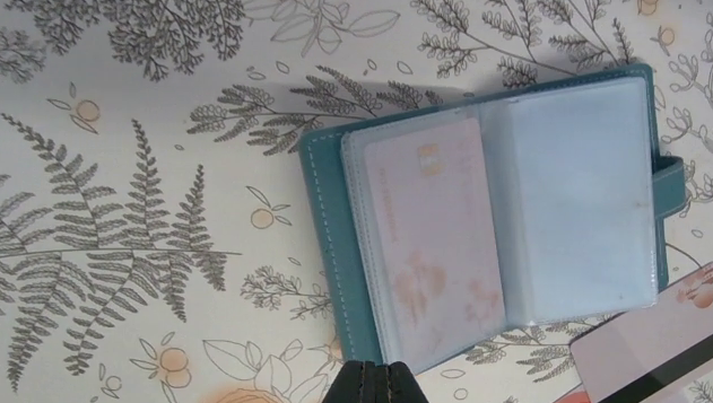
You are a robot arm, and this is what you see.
1. Could you work out the distance between point column 351, row 349 and point column 441, row 176, in inches?
The distance is about 2.9 in.
2. Where along the depth axis is point column 351, row 349, counting from the camera, in inches?
Roughly 7.1 in.
3. Do you think point column 536, row 333 or point column 26, row 386 is closer to the camera?
Should be point column 26, row 386.
